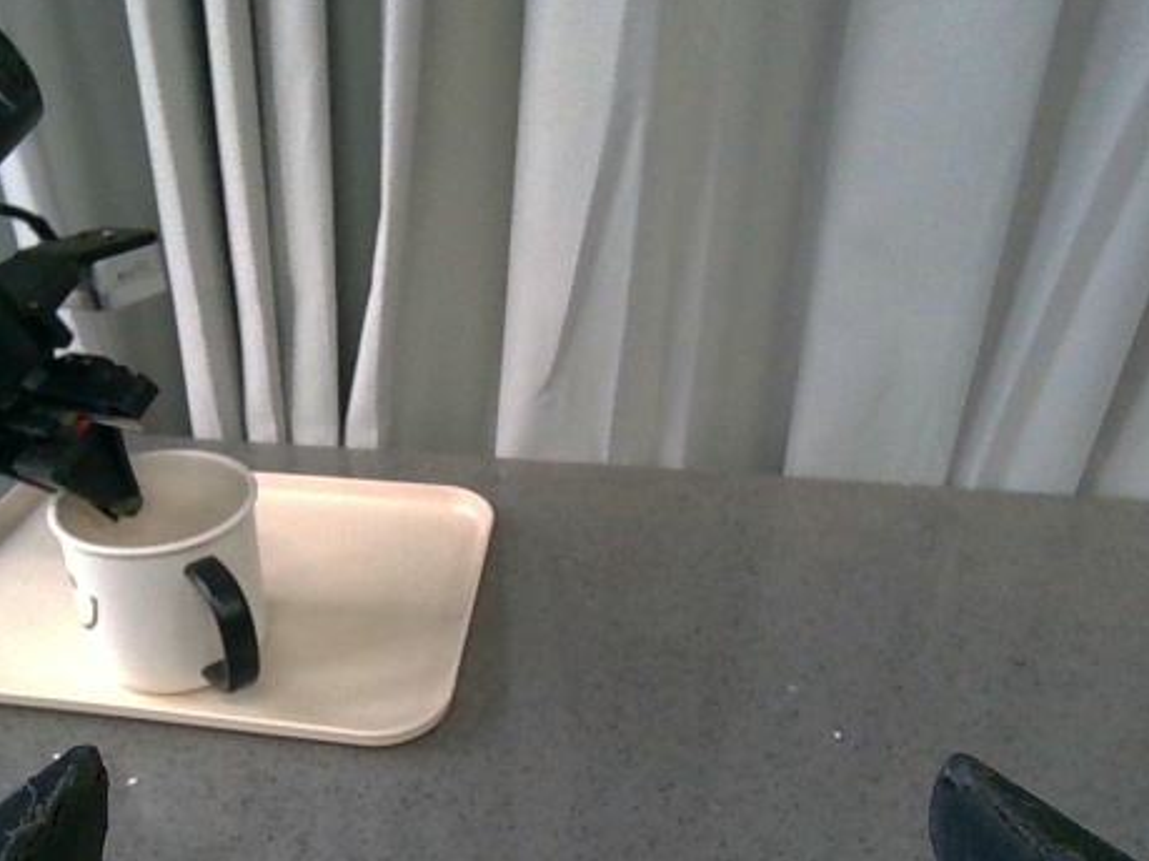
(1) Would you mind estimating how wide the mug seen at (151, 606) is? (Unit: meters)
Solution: 0.08 m
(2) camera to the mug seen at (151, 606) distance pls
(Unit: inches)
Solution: 17 in
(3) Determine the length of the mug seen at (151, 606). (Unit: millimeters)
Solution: 125 mm
